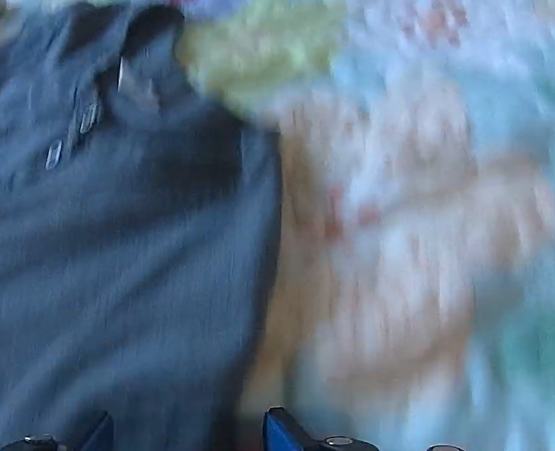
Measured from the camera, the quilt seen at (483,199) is 19 cm away.
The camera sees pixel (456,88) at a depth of 22 cm.
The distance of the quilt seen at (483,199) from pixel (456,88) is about 7 cm.
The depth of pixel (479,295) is 16 cm.
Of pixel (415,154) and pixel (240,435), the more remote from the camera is pixel (415,154).
